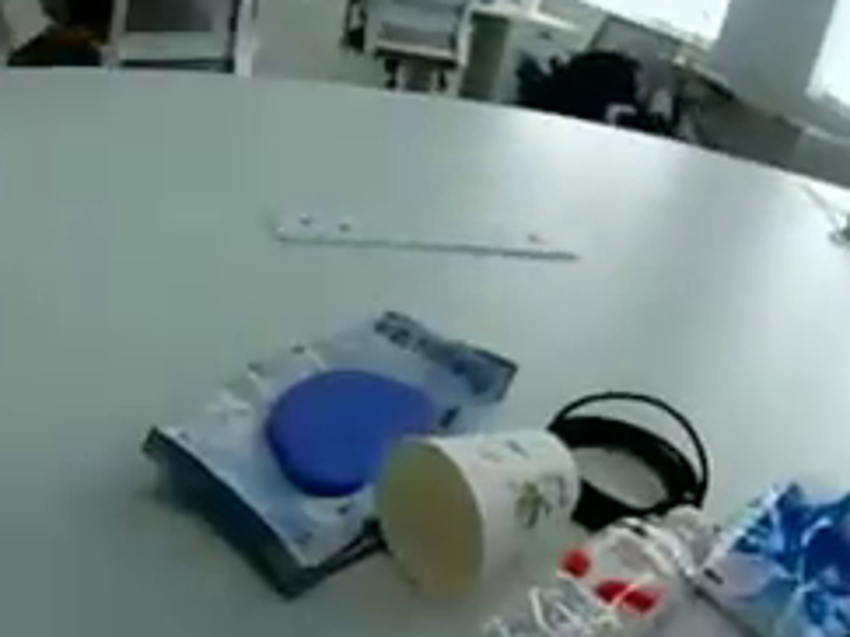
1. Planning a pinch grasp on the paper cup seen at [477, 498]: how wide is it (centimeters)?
9.0
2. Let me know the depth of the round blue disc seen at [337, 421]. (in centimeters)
40.4
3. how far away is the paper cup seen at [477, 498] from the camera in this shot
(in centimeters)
30.2
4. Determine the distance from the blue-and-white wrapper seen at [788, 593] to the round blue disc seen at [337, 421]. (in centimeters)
25.7
